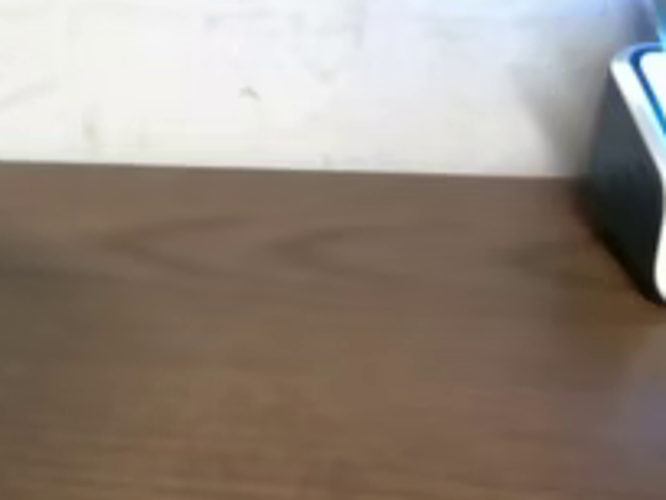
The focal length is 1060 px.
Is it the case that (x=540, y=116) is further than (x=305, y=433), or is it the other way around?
(x=540, y=116)

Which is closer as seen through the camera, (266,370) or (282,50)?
(266,370)

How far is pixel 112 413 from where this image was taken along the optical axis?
1.303 ft

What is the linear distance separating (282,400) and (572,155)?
0.959 feet

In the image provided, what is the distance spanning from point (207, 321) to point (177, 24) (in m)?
0.20

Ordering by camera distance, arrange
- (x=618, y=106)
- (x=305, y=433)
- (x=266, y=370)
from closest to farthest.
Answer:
(x=305, y=433) → (x=266, y=370) → (x=618, y=106)

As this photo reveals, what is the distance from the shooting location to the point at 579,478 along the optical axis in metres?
0.40

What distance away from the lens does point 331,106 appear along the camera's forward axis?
61.4cm

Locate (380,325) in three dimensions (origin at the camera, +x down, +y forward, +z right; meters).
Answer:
(0.034, 0.480, 0.019)

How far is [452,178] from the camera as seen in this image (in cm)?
63.5

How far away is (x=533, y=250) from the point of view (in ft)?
1.84

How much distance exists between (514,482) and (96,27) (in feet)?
1.11

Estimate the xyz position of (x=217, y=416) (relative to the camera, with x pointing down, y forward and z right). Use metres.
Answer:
(0.064, 0.405, -0.045)

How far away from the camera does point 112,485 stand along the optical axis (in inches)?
14.17

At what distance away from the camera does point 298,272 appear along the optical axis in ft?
1.68

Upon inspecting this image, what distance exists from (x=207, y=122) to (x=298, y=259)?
0.13 m

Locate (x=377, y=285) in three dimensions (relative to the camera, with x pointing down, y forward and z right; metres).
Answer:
(0.018, 0.511, 0.019)

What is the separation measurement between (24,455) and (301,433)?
0.10m

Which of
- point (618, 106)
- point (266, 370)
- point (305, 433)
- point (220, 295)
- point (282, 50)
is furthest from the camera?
point (282, 50)

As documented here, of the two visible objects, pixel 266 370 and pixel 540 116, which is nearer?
pixel 266 370

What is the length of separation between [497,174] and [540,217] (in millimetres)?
55

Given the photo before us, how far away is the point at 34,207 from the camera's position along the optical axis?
552mm

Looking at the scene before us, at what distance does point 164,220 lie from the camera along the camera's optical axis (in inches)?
21.67
